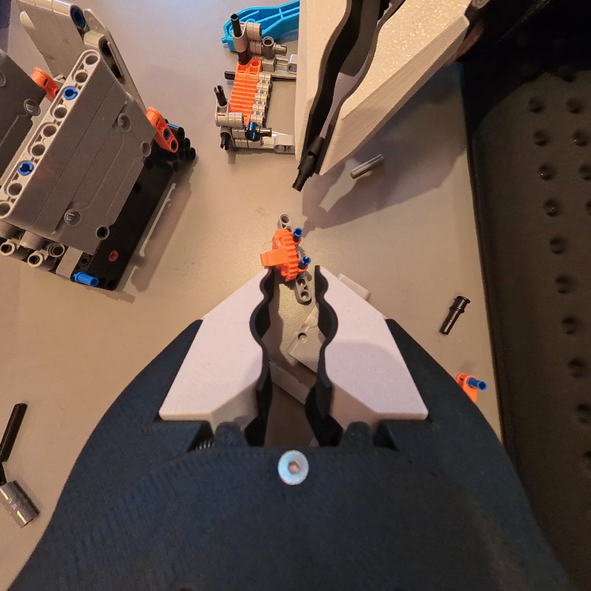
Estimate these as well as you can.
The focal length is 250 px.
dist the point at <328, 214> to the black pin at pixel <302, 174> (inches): 1.9
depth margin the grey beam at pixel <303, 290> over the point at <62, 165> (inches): 2.1
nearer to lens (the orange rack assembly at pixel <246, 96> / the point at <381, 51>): point at <381, 51>
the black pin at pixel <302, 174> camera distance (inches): 4.5
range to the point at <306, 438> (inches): 5.5
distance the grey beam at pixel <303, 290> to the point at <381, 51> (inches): 4.1
